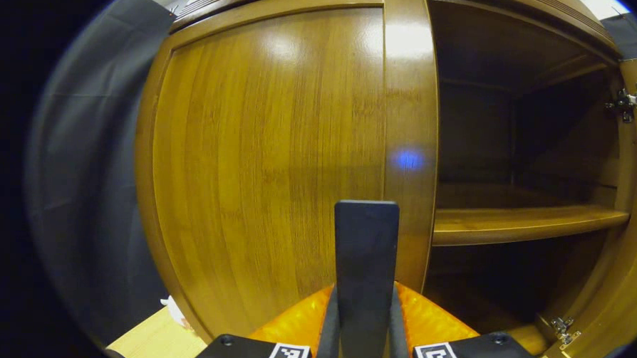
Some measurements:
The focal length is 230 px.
Q: Distance of pixel (536, 101) from the lens in cm? Reply in plain English.
A: Somewhere near 23.4 centimetres.
Q: Could you work out the distance between pixel (426, 172) and pixel (524, 128) in cm? Reply in plain English.
A: They're about 37.1 centimetres apart.
Q: What is the distance between the camera and pixel (524, 128) in cm? Reply in plain English.
A: 28.8 centimetres, roughly.
Q: Pixel (498, 134) vs pixel (426, 172): is the first one farther from the camera?
A: Yes.
Q: How far does pixel (527, 183) lie from the point of view of this shot in cm? Reply in plain English.
A: Looks like 27.8 centimetres.
Q: how far is it pixel (536, 101) to pixel (218, 55)
I need it in cm. Reply in plain English.
A: Looks like 46.4 centimetres.
